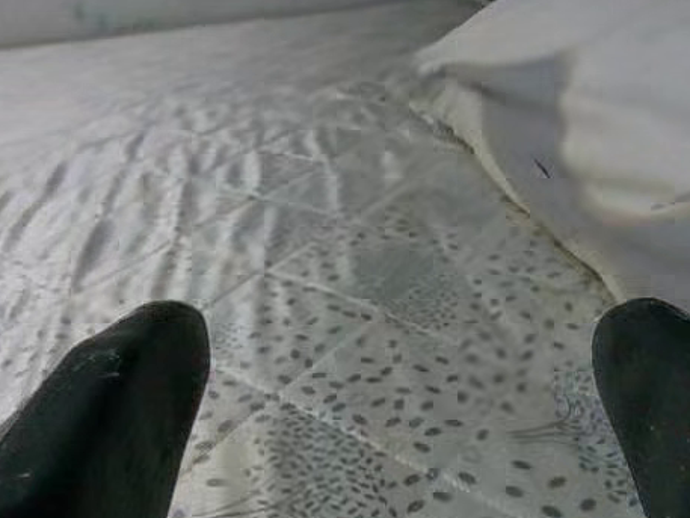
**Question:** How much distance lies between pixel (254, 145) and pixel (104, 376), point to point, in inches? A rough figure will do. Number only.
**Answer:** 24

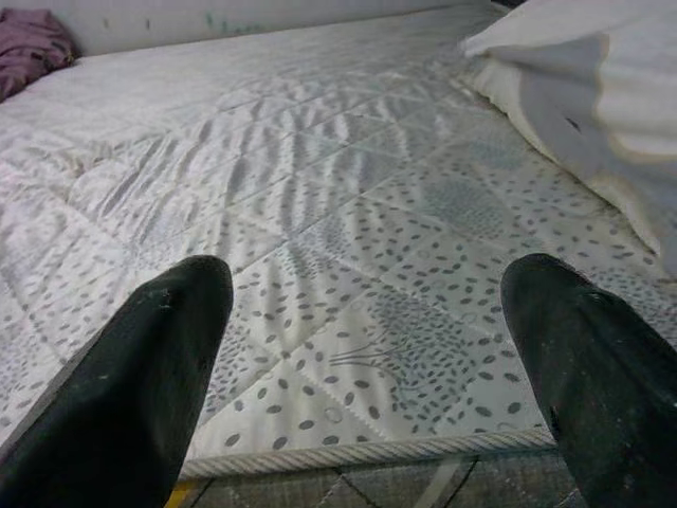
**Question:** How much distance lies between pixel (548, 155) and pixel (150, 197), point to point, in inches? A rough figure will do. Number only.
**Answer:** 17

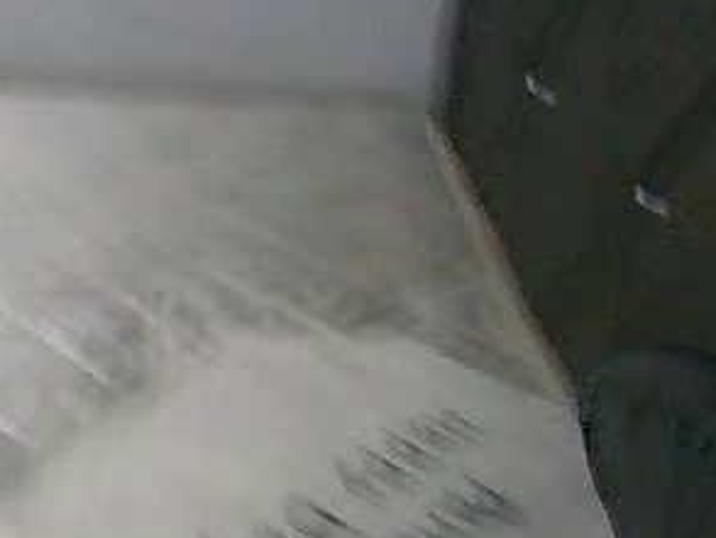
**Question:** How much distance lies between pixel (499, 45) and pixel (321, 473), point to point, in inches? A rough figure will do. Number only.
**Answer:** 26

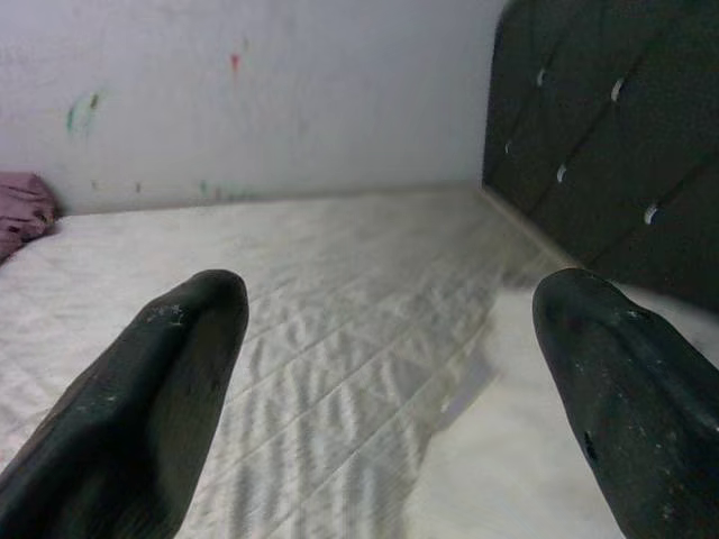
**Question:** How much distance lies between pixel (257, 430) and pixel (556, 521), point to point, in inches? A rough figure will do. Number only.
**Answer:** 15

